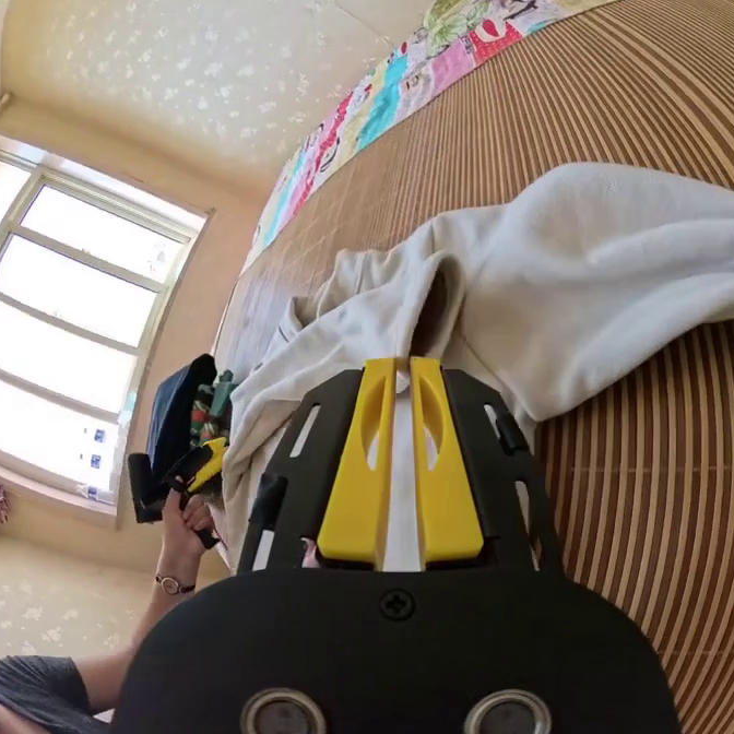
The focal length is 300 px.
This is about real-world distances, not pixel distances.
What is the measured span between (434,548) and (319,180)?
91.2cm

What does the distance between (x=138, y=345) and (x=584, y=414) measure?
6.756 ft

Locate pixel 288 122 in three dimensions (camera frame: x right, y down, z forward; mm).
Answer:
(-425, -1223, 1241)

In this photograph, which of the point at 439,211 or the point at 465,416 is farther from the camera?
the point at 439,211

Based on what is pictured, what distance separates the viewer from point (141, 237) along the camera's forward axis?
1.593 m

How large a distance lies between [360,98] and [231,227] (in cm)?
117.3

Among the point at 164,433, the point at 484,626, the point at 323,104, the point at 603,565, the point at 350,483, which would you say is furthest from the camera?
the point at 323,104

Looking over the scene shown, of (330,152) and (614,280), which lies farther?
(330,152)

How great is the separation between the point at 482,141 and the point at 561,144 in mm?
118

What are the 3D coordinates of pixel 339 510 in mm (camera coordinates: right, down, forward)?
(-7, 33, 67)

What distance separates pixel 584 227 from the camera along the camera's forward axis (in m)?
0.132

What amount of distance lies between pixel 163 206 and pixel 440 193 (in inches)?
79.52

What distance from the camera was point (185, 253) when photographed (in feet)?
5.404

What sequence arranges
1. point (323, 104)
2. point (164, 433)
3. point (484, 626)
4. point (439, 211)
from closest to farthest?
point (484, 626) → point (439, 211) → point (164, 433) → point (323, 104)

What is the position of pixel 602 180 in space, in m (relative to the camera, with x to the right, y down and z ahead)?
(0.133, -0.109, 0.123)

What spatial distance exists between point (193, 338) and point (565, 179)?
1.788 metres

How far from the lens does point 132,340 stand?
1.545 meters

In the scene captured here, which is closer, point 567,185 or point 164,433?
point 567,185

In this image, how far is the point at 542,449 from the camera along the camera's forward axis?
15.4 centimetres

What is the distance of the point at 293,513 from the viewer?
0.066 metres

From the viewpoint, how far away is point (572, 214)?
137mm

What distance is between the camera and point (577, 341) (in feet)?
0.436

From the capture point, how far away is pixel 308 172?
0.940 metres
